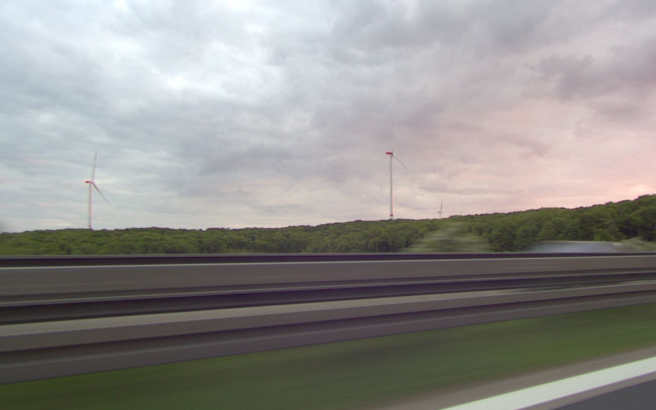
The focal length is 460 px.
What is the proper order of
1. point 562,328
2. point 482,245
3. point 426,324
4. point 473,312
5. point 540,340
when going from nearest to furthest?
point 426,324, point 473,312, point 540,340, point 562,328, point 482,245

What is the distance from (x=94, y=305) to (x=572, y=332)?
618 centimetres

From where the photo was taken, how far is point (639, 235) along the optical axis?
41.3 m

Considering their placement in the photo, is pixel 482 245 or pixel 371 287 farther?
pixel 482 245

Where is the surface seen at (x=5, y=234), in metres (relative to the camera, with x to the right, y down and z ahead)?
(-13.57, 1.23, 19.94)

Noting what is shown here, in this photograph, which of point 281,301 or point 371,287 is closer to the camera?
point 281,301

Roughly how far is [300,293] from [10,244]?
19008mm

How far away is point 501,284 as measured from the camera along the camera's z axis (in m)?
8.49

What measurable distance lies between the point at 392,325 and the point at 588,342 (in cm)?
328

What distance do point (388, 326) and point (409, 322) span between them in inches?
10.1

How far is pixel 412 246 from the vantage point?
95.8ft

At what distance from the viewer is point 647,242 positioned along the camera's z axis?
42.1 meters

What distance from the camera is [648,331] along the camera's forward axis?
21.7 feet

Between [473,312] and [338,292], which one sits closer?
[473,312]

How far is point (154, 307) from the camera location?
5.46 m

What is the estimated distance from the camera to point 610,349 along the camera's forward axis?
569cm

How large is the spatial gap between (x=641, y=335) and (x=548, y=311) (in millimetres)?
1815

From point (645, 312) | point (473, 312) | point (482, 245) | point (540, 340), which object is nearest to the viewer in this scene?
point (473, 312)

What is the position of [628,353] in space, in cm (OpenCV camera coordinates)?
(381, 181, 553)

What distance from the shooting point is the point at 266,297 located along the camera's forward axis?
20.4 ft

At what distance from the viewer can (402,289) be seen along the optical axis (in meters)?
7.07

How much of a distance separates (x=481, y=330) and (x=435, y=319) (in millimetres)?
1607

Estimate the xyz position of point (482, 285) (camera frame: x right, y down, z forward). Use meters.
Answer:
(2.85, 1.44, 8.25)
